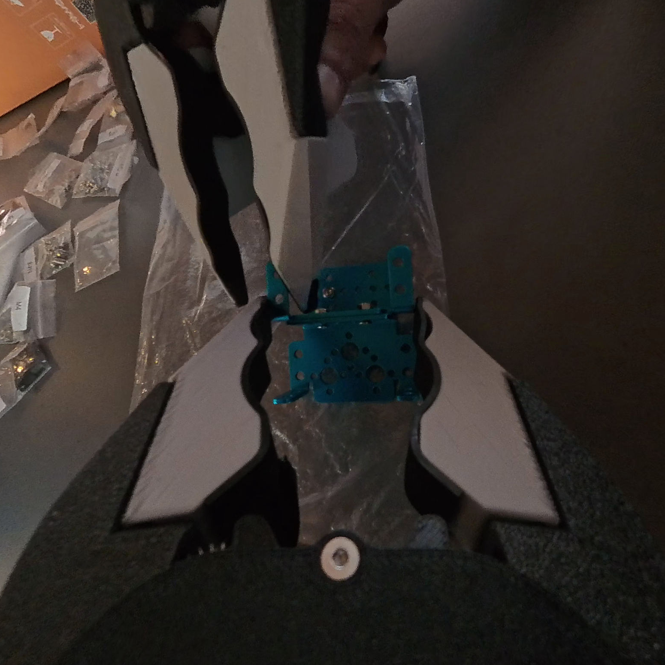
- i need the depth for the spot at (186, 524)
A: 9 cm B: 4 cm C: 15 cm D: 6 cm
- D
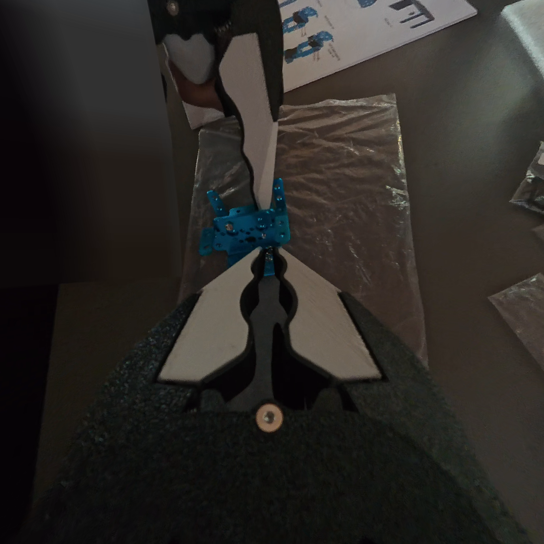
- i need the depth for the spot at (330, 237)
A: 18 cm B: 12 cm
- A
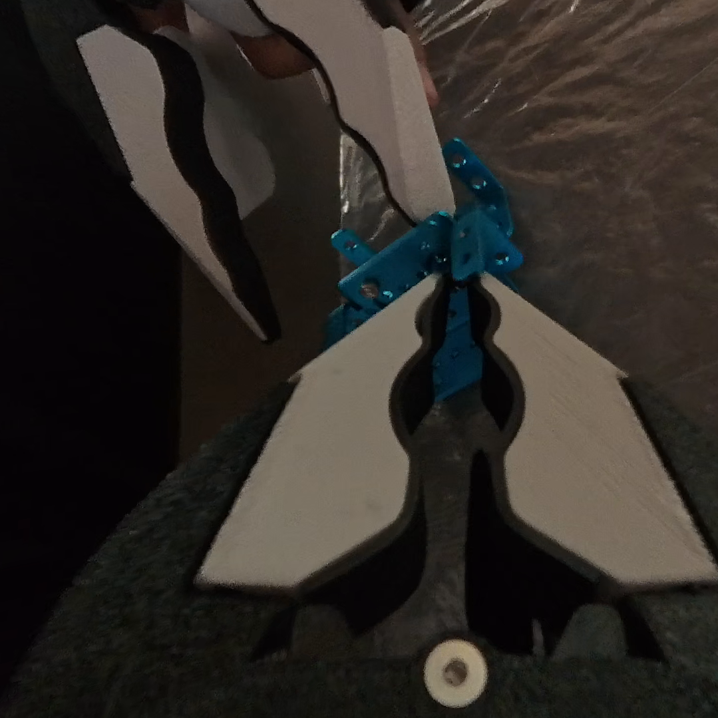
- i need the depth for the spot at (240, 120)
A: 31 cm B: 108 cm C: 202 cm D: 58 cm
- A
